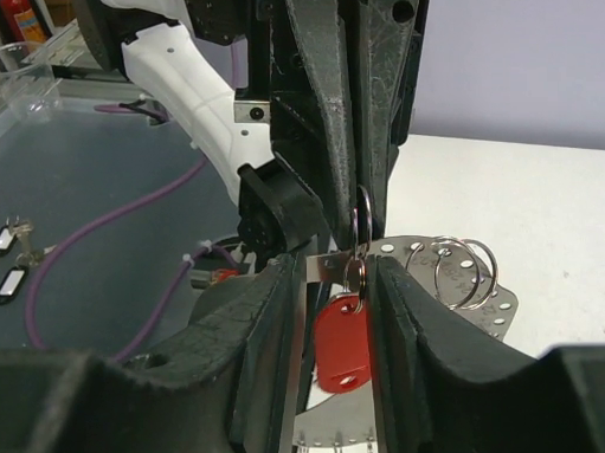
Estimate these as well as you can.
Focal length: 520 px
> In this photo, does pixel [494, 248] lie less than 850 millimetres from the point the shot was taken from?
Yes
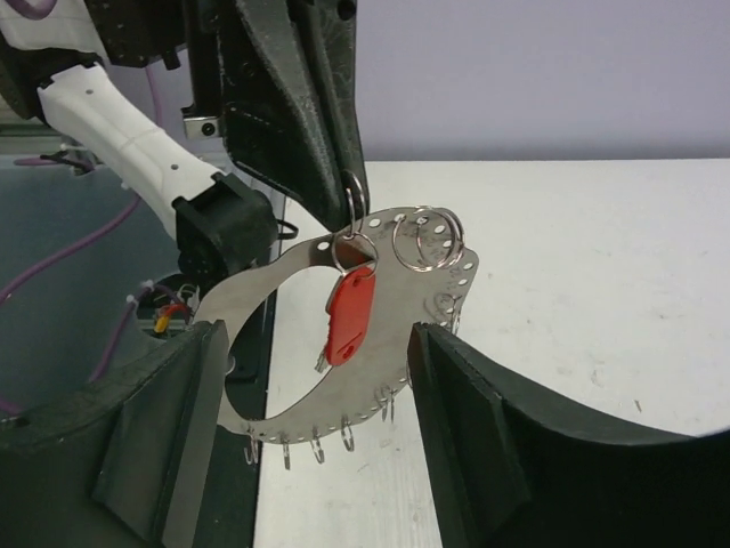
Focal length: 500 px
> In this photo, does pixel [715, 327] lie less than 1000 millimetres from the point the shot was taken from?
Yes
